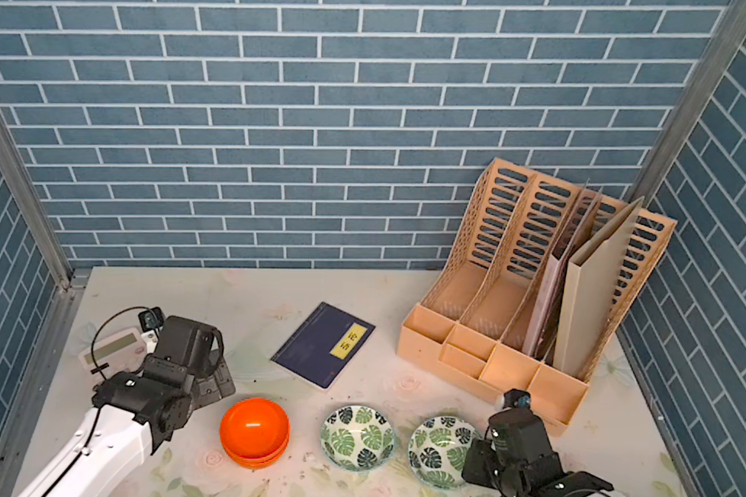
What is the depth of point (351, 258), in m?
1.25
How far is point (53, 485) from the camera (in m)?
0.48
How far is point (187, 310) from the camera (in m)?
1.17
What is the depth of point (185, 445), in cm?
96.7
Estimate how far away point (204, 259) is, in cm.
125.8
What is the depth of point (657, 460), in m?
0.96
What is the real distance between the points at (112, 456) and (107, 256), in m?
0.82
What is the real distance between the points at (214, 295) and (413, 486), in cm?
57.0
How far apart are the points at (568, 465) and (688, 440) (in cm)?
23.5
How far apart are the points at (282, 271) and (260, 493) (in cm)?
51.1
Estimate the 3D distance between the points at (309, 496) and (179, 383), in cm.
38.4
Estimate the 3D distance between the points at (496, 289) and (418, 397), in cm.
34.0
